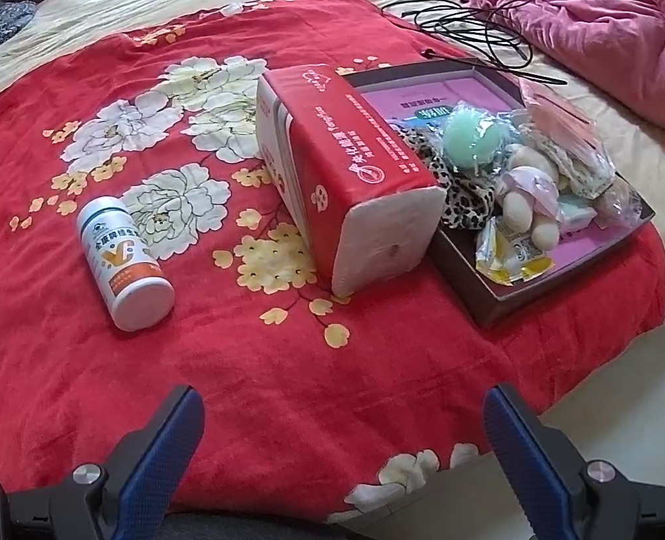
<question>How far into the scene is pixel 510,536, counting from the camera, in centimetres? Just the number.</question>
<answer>55.3</answer>
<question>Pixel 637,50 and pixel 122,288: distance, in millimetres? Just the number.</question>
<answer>690</answer>
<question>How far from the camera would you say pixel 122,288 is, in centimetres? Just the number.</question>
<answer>24.1</answer>
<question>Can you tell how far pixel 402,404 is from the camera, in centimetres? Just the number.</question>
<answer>23.6</answer>
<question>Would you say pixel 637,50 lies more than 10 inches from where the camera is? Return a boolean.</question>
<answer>true</answer>
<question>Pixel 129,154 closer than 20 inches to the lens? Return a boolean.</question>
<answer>true</answer>
